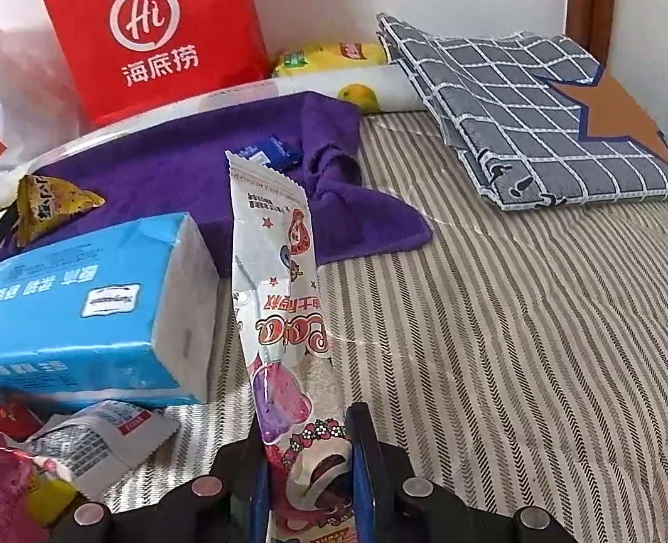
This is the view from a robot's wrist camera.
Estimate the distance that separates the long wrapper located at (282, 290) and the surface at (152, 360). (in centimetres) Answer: 7 cm
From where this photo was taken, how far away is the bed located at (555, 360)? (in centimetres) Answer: 17 cm
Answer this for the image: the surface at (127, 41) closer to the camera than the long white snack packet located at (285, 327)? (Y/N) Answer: N
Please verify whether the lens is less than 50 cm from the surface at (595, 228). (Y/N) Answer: Y
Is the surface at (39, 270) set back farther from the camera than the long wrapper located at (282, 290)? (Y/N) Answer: Y
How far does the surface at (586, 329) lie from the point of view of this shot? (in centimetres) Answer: 18 cm
